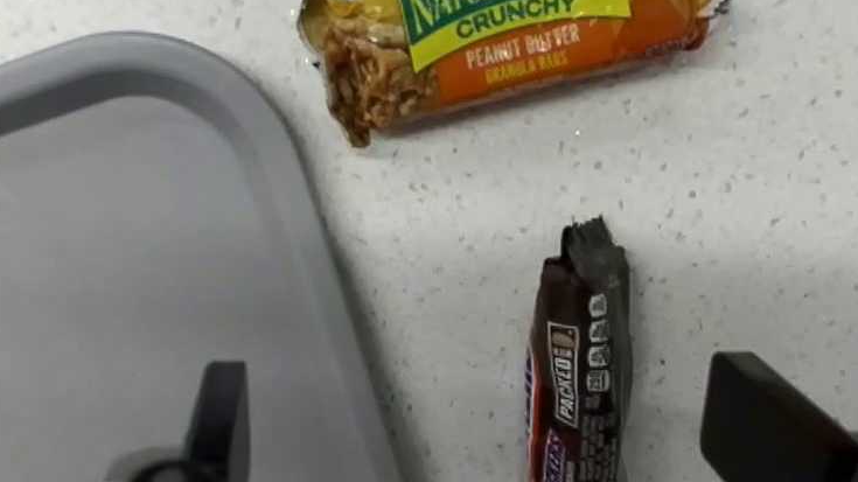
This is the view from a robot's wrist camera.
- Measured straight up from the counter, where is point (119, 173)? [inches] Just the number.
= 0.0
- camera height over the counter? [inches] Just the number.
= 11.6
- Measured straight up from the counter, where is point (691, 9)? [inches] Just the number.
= 0.9
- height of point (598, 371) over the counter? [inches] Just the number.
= 1.2
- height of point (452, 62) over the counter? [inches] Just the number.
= 1.0
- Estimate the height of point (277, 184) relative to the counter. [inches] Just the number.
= 0.7
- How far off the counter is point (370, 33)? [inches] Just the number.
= 1.0
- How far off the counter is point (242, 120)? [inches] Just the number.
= 0.7
